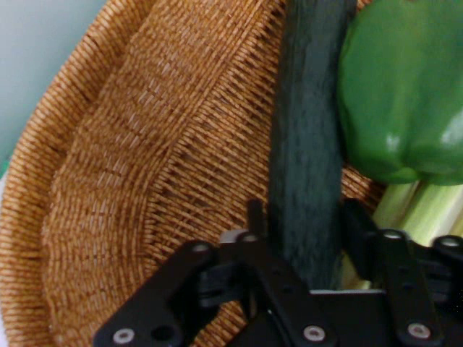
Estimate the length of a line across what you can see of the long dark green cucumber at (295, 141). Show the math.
Physical size ≈ 3.2 cm
Opposite edges: (271, 140), (341, 145)
Size in pixels = √((341 - 271)² + (145 - 140)²) = 70 px
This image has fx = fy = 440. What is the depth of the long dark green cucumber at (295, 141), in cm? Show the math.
Depth = focal length · physical size / size in pixels = 440 · 3.2 / 70 = 20.1 cm
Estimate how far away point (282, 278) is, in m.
0.117
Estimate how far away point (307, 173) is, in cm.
19.4
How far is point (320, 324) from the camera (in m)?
0.097
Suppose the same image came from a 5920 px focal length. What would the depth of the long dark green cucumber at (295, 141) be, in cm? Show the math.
Depth = focal length · physical size / size in pixels = 5920 · 3.2 / 70 = 270.6 cm
